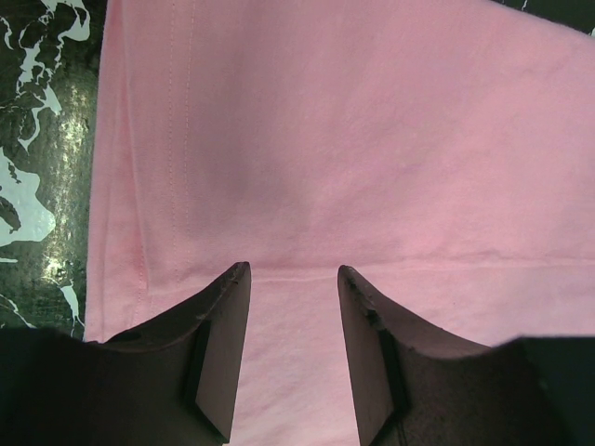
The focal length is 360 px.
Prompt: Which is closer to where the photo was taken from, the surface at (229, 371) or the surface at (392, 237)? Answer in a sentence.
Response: Between the surface at (392, 237) and the surface at (229, 371), the nearer to the camera turns out to be the surface at (229, 371).

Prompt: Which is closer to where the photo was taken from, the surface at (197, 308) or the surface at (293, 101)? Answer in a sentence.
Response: Between the surface at (293, 101) and the surface at (197, 308), the nearer to the camera turns out to be the surface at (197, 308).

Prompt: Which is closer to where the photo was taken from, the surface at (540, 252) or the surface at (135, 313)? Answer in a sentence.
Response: Between the surface at (135, 313) and the surface at (540, 252), the nearer to the camera turns out to be the surface at (135, 313).

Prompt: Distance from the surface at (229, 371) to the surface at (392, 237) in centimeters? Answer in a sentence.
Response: The distance of the surface at (392, 237) from the surface at (229, 371) is about 12.8 centimeters.

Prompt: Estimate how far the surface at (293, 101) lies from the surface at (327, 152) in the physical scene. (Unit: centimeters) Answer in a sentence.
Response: The surface at (327, 152) and the surface at (293, 101) are 2.9 centimeters apart.

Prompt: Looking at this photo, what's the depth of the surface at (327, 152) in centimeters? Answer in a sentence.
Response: The surface at (327, 152) lies at roughly 17.5 centimeters from the camera.

